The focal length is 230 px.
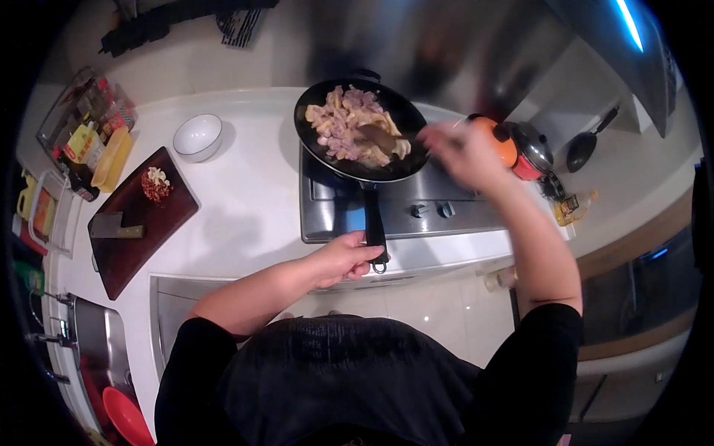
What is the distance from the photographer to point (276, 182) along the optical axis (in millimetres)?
553

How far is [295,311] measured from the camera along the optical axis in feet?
3.869

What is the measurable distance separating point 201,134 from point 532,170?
1.435m

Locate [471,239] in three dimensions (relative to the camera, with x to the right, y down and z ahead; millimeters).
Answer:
(339, 73, 635)

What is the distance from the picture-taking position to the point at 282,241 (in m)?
0.506

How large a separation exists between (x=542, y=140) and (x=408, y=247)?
82.0 cm

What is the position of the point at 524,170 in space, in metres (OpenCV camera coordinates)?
(0.847, -0.232, 0.938)

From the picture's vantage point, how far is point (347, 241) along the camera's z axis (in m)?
0.333

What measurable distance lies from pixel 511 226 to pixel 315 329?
26.9 centimetres

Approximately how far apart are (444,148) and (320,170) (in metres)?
0.404

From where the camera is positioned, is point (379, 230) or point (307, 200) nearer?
point (379, 230)

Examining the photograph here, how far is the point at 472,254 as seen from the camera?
0.628 meters

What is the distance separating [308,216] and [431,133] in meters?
0.356

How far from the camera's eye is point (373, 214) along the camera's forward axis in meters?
0.392

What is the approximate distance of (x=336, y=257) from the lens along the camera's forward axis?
1.016 ft

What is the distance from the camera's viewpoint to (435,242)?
598 millimetres

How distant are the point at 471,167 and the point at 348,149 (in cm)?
36.2

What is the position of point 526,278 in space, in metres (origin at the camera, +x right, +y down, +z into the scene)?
(0.212, 0.080, 0.227)

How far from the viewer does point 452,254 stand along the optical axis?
60.4 centimetres
